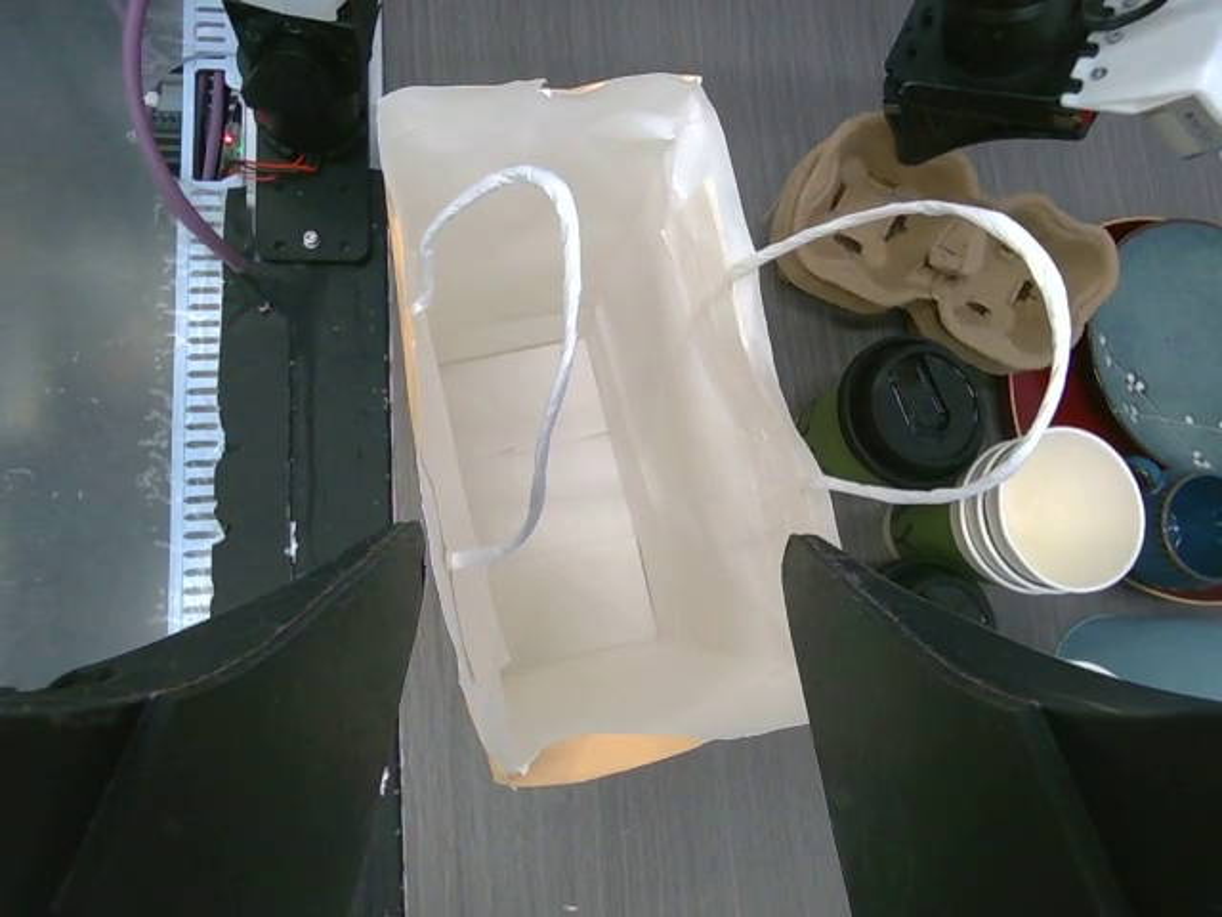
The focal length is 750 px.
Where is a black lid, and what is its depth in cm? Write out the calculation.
Pixel: (909, 402)
Opposite edges: (839, 411), (980, 411)
Apparent span = 980 - 839 = 141 px
Real span ≈ 8.2 cm
Distance from the camera = focal length × real span / apparent span = 750 × 8.2 / 141 = 43.6 cm
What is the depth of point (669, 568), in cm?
48.3
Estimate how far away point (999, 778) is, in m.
0.07
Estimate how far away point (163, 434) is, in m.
0.45
